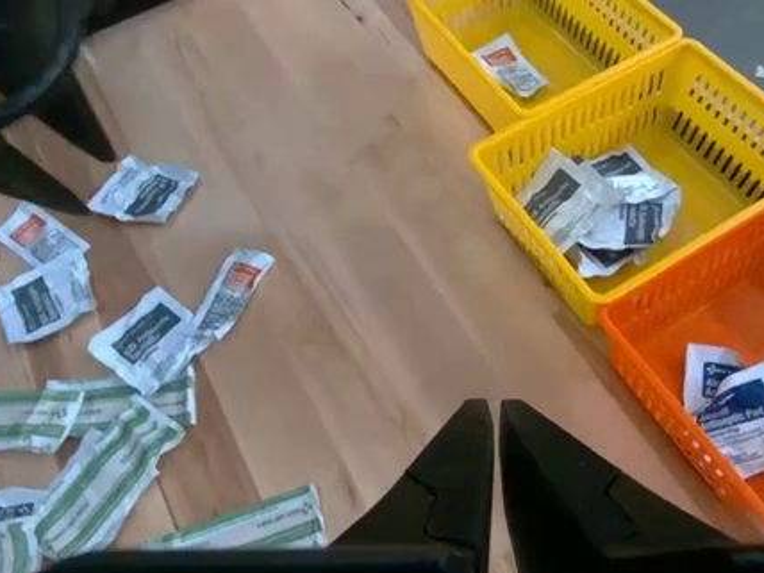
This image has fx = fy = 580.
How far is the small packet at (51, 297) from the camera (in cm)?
33.5
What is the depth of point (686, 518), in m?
0.063
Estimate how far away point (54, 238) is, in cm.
36.9
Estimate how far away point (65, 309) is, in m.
0.345
